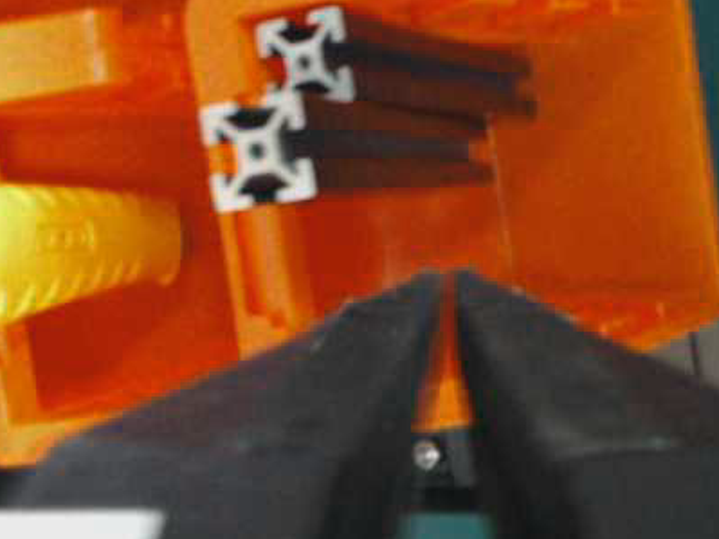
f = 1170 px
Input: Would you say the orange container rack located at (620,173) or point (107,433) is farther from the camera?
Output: The orange container rack located at (620,173).
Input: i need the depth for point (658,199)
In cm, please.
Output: 37 cm.
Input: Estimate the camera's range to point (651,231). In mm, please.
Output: 368 mm.
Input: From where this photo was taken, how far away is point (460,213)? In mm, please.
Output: 387 mm.
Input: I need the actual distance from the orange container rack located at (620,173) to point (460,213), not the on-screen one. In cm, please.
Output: 5 cm.
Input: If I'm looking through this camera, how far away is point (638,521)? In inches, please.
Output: 3 in.
